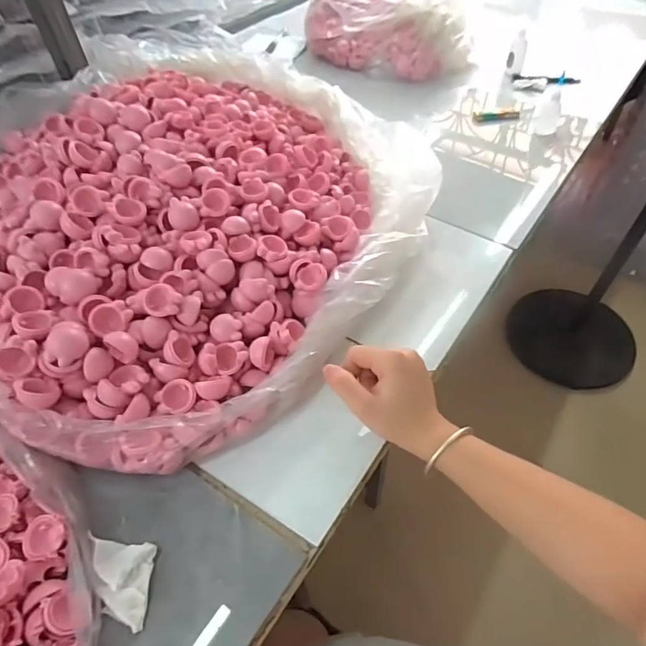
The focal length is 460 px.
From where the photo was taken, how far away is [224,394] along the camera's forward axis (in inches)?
15.85

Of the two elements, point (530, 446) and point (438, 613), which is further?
point (530, 446)

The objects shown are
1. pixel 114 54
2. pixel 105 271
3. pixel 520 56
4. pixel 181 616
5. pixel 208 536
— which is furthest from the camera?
pixel 520 56

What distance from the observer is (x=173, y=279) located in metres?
0.433

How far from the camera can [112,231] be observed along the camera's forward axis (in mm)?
440

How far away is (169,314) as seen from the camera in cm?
41.5

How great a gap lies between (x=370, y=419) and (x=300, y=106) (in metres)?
0.548

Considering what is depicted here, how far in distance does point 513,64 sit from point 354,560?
1.086 meters

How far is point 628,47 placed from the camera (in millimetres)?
1540

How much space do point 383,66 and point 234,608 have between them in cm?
90.1

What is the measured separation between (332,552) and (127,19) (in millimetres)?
1088

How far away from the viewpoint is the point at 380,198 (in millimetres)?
561

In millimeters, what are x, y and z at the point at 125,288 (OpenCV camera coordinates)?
(-181, -29, 443)

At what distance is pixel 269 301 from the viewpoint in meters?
0.445

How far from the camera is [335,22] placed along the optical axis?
0.910m

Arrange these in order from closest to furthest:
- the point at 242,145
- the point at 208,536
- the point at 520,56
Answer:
1. the point at 208,536
2. the point at 242,145
3. the point at 520,56

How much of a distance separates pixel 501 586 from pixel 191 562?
0.858 m

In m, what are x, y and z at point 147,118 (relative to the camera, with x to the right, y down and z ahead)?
(-0.199, -0.233, 0.564)

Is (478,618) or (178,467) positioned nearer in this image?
(178,467)

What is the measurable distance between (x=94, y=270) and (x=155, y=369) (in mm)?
111

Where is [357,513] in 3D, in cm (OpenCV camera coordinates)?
(8.6, 46.4, 107.1)

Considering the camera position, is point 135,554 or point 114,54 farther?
point 114,54

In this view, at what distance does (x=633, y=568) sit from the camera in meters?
0.299
